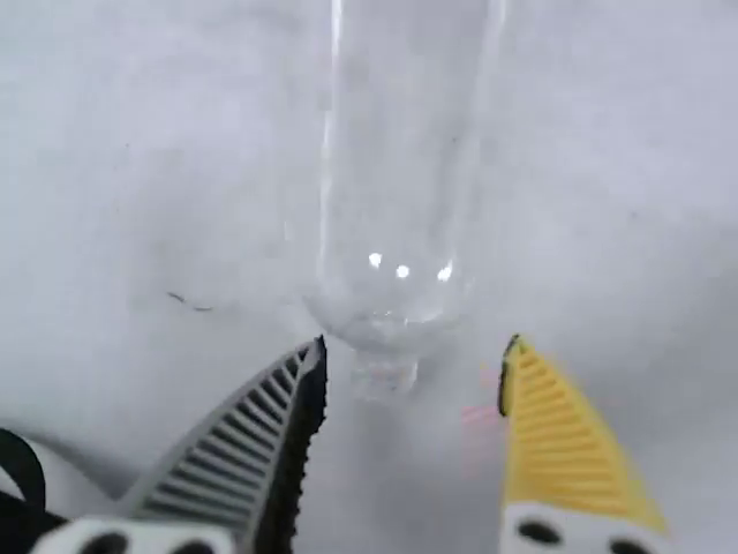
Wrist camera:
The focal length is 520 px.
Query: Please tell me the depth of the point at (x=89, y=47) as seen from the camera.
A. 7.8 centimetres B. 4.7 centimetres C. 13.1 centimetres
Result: C
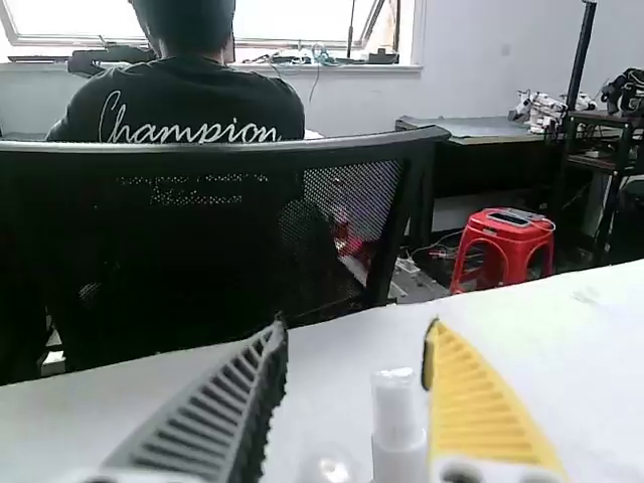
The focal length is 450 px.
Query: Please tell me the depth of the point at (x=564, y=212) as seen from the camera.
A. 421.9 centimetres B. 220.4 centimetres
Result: B
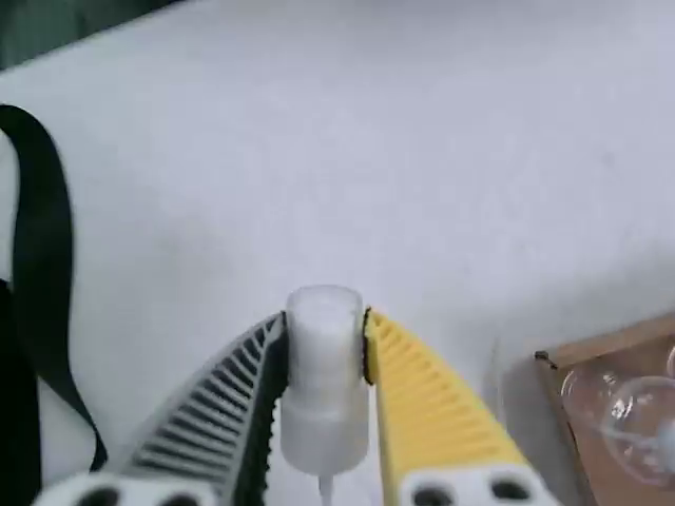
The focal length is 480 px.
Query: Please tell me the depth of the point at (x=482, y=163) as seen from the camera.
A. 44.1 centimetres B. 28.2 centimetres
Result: B
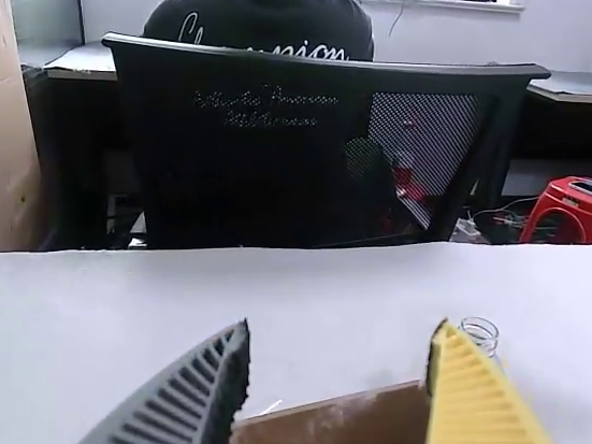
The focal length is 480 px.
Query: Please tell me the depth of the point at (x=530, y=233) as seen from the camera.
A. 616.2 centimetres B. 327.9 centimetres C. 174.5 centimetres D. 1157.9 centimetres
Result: C
